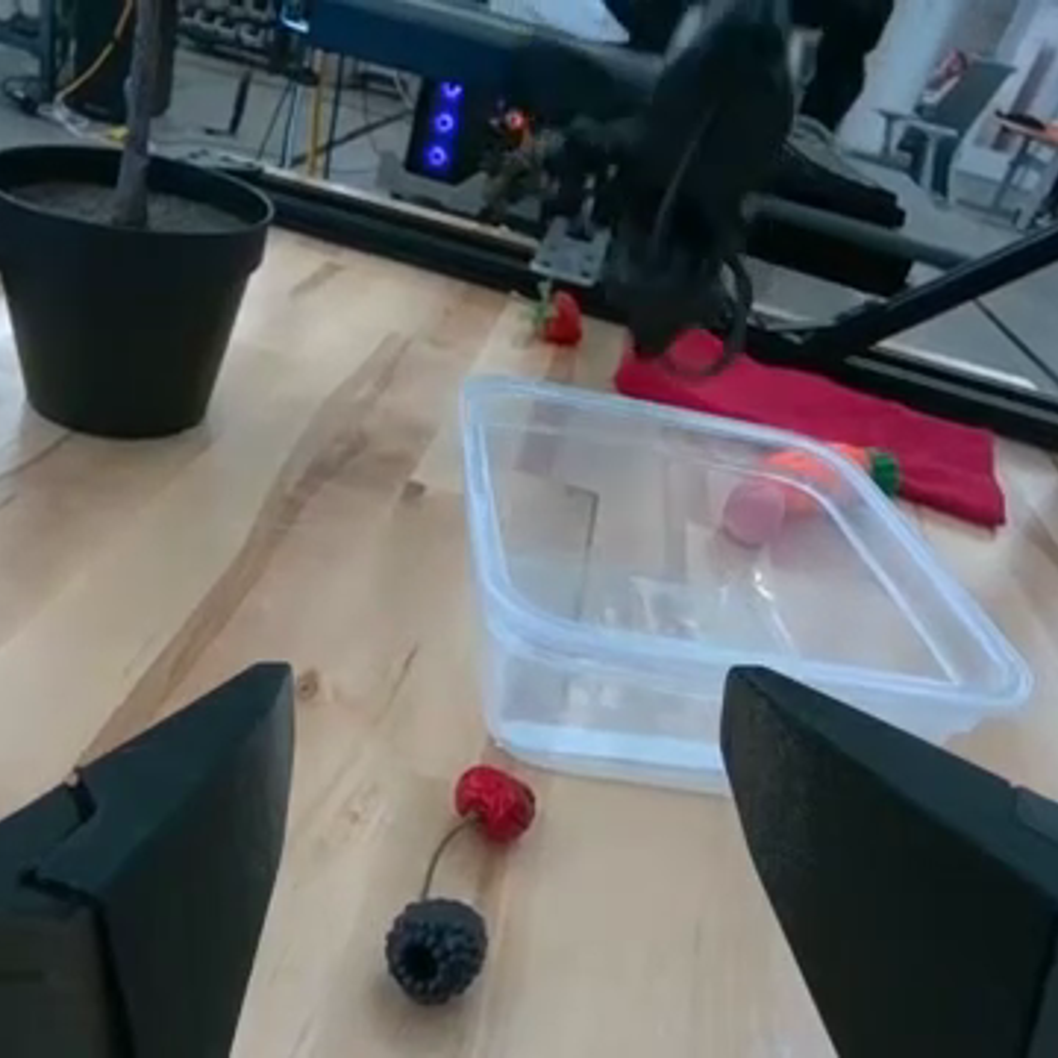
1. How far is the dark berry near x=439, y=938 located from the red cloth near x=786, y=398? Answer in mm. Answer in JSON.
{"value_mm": 518}
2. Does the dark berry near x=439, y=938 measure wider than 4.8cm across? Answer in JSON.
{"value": false}
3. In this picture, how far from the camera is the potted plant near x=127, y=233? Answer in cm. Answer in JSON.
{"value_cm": 35.3}
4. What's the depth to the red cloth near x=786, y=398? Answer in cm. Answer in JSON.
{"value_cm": 64.4}
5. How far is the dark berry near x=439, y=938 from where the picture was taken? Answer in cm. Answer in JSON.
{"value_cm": 22.7}
